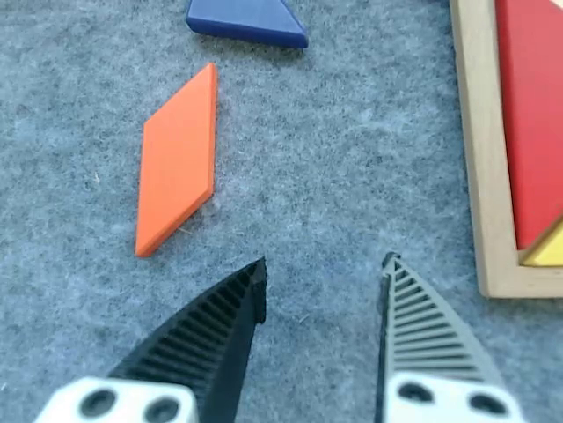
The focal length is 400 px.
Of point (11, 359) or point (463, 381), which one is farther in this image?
point (11, 359)

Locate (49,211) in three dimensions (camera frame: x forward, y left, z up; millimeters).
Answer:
(152, 88, 0)

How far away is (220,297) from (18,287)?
92mm

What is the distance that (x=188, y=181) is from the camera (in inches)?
5.45

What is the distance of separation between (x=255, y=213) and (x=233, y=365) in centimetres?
5.8

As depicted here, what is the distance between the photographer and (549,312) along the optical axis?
125mm

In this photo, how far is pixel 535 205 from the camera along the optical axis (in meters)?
0.12

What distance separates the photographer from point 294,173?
5.61 inches

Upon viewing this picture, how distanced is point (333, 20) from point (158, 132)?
0.253ft

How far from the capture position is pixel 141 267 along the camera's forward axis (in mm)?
144

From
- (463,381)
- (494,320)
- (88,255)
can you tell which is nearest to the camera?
(463,381)

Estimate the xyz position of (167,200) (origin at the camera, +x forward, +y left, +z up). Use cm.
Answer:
(13.8, 3.9, 0.3)

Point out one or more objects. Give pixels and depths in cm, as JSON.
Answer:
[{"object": "orange parallelogram", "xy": [177, 159], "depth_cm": 14.0}]

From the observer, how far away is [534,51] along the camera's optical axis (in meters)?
0.13

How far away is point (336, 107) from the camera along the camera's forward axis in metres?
0.14

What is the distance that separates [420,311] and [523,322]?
5.3cm

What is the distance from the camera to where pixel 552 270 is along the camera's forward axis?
0.394 ft

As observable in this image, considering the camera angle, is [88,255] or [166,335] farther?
[88,255]
